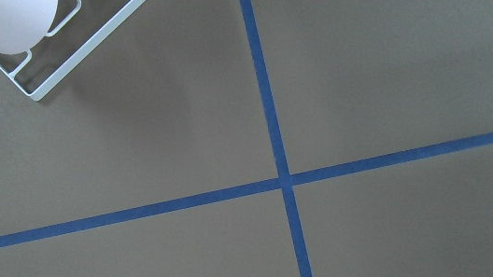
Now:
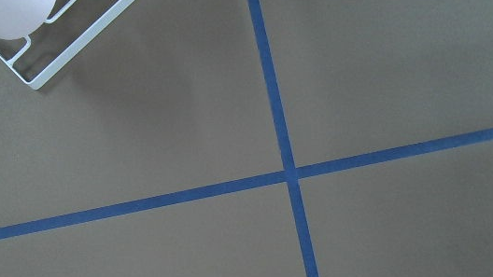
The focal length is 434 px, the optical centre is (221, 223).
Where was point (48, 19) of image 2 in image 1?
[48, 32]
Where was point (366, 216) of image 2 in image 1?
[359, 222]
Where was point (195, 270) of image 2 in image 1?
[193, 275]
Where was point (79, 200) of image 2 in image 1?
[79, 207]
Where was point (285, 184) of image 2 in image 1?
[280, 190]
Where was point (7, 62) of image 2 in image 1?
[8, 74]
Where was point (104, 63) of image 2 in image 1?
[102, 75]
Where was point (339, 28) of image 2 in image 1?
[331, 38]
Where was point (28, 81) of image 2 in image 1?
[29, 93]
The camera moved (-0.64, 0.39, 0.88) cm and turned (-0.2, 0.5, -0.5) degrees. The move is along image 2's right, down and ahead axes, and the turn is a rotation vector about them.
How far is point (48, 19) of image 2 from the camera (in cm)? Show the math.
Same point in image 1: (48, 32)
Lens distortion: small
With the camera's turn undone = (48, 32) rotated by (0.2, -0.5, 0.5) degrees = (45, 28)
Shift in y = 28 - 19 = 9 px, too small to triangulate
Depth by eye ≈ 38.3 cm
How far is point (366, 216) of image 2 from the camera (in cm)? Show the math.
Same point in image 1: (359, 222)
Lens distortion: small
With the camera's turn undone = (359, 222) rotated by (0.2, -0.5, 0.5) degrees = (355, 222)
Shift in x = 355 - 366 = -11 px
Pixels from centre = 355 - 221 = 134 px
Depth = (focal length × move right - pixels from centre × move ahead) / shift = (434 × (-0.64) - 134 × 0.88) / (-11) = (-277.76 - 117.92) / (-11) = -395.68 / (-11) = 36.0 cm
